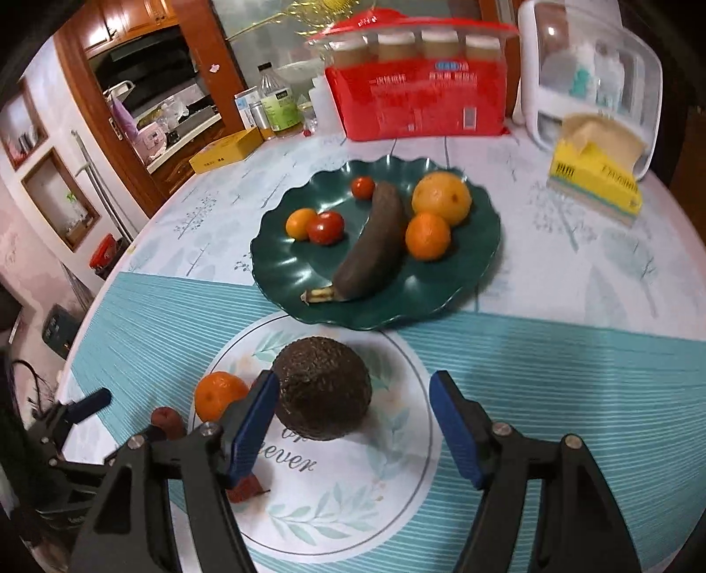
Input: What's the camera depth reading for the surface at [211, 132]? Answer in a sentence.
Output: It's about 1.246 m away.
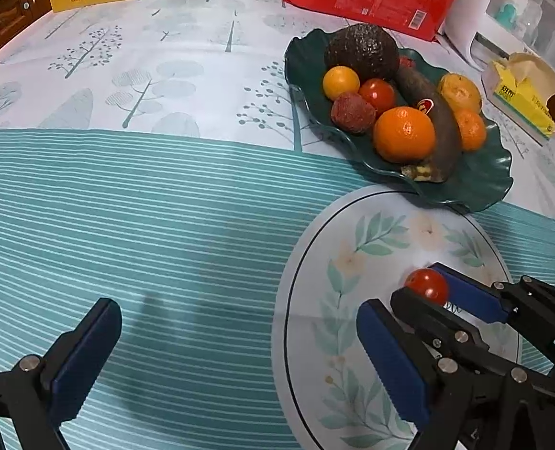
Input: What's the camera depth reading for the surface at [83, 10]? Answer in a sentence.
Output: It's about 0.306 m away.
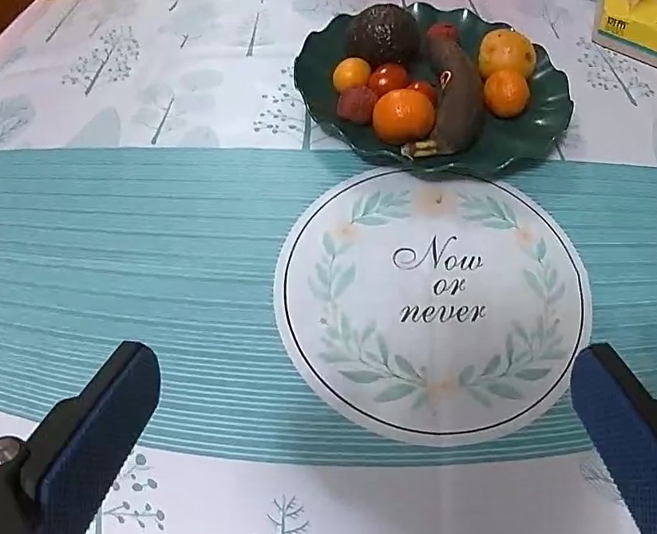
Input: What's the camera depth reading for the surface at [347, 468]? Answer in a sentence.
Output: It's about 0.241 m away.
